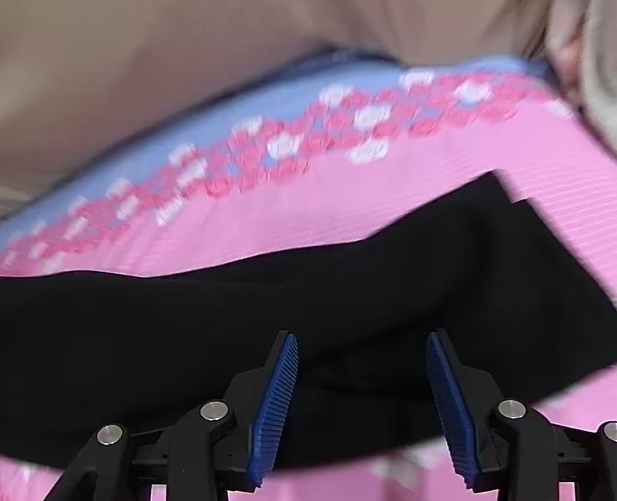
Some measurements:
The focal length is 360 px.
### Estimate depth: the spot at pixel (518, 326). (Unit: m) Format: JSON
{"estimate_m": 0.154}

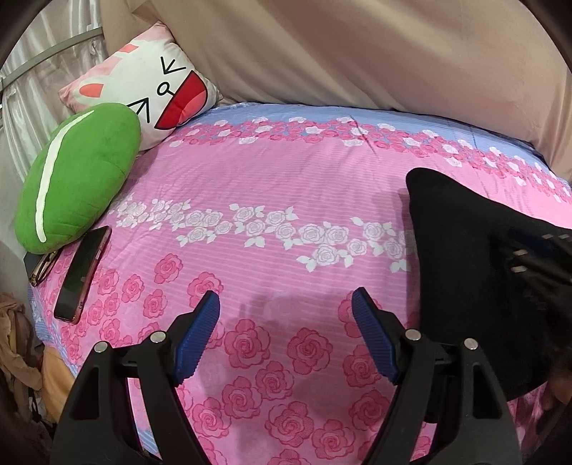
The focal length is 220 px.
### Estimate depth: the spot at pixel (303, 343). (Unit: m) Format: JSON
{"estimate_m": 0.148}

